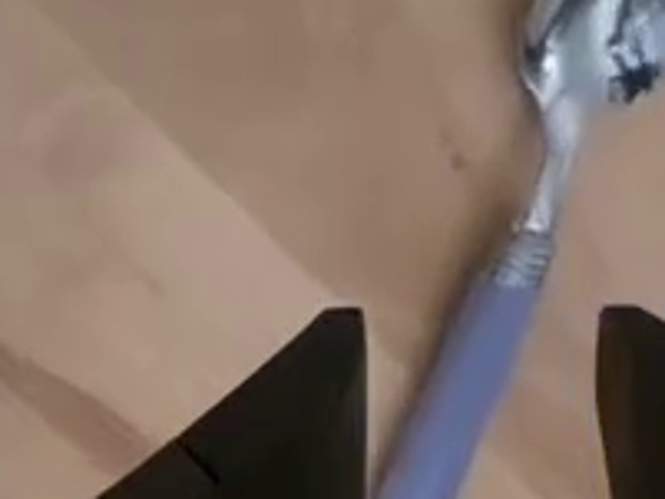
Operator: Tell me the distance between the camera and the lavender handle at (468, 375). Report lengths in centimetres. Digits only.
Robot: 20.6
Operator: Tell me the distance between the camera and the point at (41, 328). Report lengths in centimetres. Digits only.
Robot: 18.3
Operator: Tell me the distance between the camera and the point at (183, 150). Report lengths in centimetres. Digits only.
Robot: 17.3
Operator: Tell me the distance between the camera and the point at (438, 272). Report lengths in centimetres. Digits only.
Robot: 19.9
